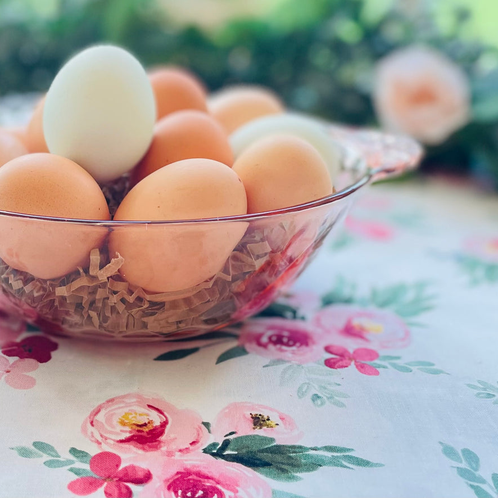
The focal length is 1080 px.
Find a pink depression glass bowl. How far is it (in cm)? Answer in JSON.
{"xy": [102, 278], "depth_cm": 41.6}
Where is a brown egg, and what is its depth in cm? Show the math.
Position in the image: (178, 242)
Opposite edges: (128, 281), (232, 171)
Apparent size = √((232 − 128)² + (281 − 171)²) = 151 px
True size ≈ 5.9 cm
Depth = focal length × true size ÷ apparent size = 1080 × 5.9 ÷ 151 = 42.2 cm
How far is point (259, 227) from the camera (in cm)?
41.9
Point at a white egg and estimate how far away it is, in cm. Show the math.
Position in the image: (101, 111)
Opposite edges: (99, 181), (103, 45)
Apparent size = √((103 − 99)² + (181 − 45)²) = 136 px
True size ≈ 5.9 cm
Depth = focal length × true size ÷ apparent size = 1080 × 5.9 ÷ 136 = 46.9 cm
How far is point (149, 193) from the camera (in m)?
0.432
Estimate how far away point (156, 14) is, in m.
0.744
